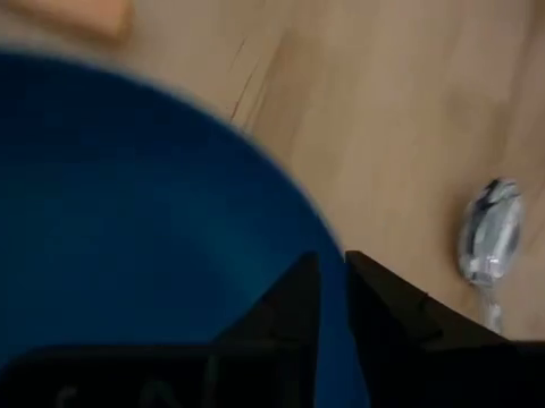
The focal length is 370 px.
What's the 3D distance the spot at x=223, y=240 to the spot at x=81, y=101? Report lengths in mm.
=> 63 millimeters
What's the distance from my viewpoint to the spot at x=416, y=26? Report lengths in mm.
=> 183 millimeters
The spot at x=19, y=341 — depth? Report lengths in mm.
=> 127 millimeters
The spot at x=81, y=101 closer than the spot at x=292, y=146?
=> Yes
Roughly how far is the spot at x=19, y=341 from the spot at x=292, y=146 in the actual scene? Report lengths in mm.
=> 117 millimeters
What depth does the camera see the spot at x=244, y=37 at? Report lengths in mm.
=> 148 millimeters
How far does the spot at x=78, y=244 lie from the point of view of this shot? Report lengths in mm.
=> 131 millimeters
